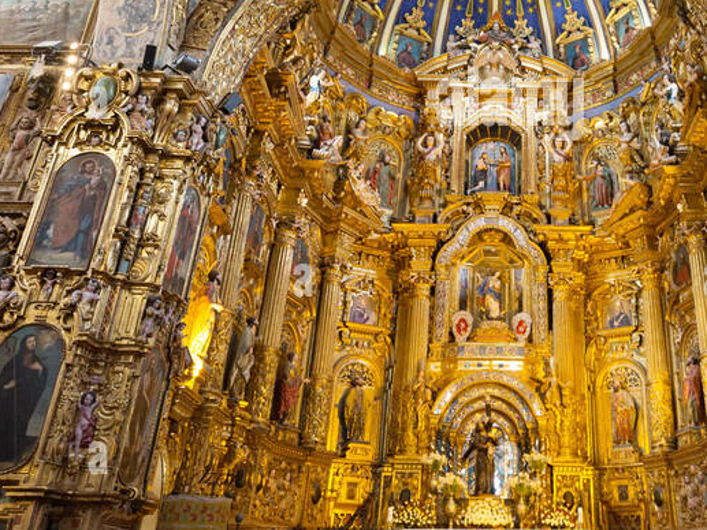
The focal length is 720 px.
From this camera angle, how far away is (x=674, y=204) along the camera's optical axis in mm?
17407

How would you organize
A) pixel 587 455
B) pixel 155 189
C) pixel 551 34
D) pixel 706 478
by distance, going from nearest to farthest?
pixel 155 189, pixel 706 478, pixel 587 455, pixel 551 34

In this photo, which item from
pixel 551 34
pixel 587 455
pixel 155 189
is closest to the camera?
pixel 155 189

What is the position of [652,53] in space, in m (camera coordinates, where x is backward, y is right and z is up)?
(-19.26, 8.75, 6.15)

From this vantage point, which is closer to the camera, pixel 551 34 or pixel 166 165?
pixel 166 165

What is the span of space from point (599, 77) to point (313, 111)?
28.8 ft

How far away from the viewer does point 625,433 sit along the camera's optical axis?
1802cm

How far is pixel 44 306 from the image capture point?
446 inches

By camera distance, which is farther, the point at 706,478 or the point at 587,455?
the point at 587,455

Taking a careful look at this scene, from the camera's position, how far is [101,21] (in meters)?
13.4

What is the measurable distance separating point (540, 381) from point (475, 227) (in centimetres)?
464

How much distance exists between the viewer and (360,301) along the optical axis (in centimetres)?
2065

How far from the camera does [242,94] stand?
1600 centimetres

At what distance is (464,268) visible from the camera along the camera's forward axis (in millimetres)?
20710

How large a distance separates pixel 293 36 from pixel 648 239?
421 inches

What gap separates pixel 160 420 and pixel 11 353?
7.37ft

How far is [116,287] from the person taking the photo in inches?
453

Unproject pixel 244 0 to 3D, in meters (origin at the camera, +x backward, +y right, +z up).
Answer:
(-13.57, -1.90, 4.94)

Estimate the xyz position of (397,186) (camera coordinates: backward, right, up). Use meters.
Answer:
(-22.24, 1.51, 2.48)

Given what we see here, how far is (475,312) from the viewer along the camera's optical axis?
2028cm

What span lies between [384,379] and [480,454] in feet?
10.4

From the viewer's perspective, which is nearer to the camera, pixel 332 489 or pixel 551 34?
pixel 332 489

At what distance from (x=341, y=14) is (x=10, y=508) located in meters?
15.6
